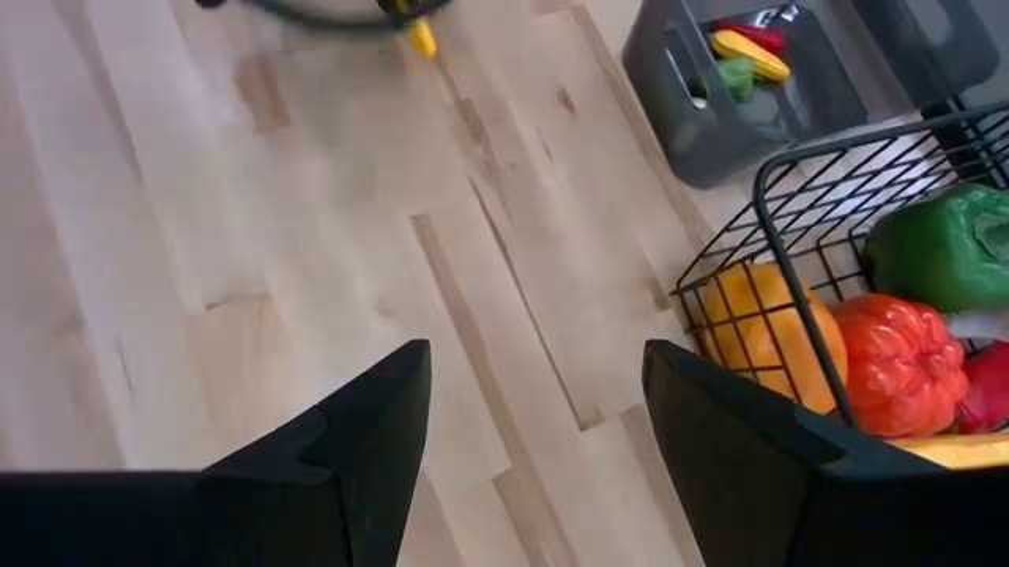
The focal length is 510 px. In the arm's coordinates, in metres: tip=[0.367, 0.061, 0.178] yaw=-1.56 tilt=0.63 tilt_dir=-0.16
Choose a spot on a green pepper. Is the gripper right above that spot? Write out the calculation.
Green pepper: pixel (937, 244)
Going straight down, the gripper lands at: (480, 398)
Offset right in the picture ≈ 0.258 m
Offset up in the picture ≈ 0.084 m
Picture right, in the arm's axes = (cos(yaw), sin(yaw)) = (cos(-1.56), sin(-1.56)) = (0.011, -1.000)
Picture up, in the arm's axes = (-sin(yaw), cos(yaw)) = (1.000, 0.011)
Move = offset right × picture right + offset up × picture up = 0.258 × (0.011, -1.000) + 0.084 × (1.000, 0.011) = (0.087, -0.257) m
Goal = tip + move = (0.367, 0.061) + (0.087, -0.257) = (0.454, -0.196) m
Distance to move = √(0.087² + (-0.257)²) = 0.271 m
Lined up (within 0.02 m)? 0.271 ≥ 0.02, so no
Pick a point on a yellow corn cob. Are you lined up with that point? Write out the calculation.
Yellow corn cob: pixel (730, 44)
Going straight down, the gripper lands at: (480, 398)
Offset right in the picture ≈ 0.174 m
Offset up in the picture ≈ 0.243 m
Picture right, in the arm's axes = (cos(yaw), sin(yaw)) = (cos(-1.56), sin(-1.56)) = (0.011, -1.000)
Picture up, in the arm's axes = (-sin(yaw), cos(yaw)) = (1.000, 0.011)
Move = offset right × picture right + offset up × picture up = 0.174 × (0.011, -1.000) + 0.243 × (1.000, 0.011) = (0.245, -0.171) m
Goal = tip + move = (0.367, 0.061) + (0.245, -0.171) = (0.612, -0.110) m
Distance to move = √(0.245² + (-0.171)²) = 0.299 m
Lined up (within 0.02 m)? 0.299 ≥ 0.02, so no
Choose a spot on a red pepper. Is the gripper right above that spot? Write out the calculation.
Red pepper: pixel (768, 38)
Going straight down, the gripper lands at: (480, 398)
Offset right in the picture ≈ 0.207 m
Offset up in the picture ≈ 0.255 m
Picture right, in the arm's axes = (cos(yaw), sin(yaw)) = (cos(-1.56), sin(-1.56)) = (0.011, -1.000)
Picture up, in the arm's axes = (-sin(yaw), cos(yaw)) = (1.000, 0.011)
Move = offset right × picture right + offset up × picture up = 0.207 × (0.011, -1.000) + 0.255 × (1.000, 0.011) = (0.257, -0.204) m
Goal = tip + move = (0.367, 0.061) + (0.257, -0.204) = (0.624, -0.143) m
Distance to move = √(0.257² + (-0.204)²) = 0.328 m
Lined up (within 0.02 m)? 0.328 ≥ 0.02, so no
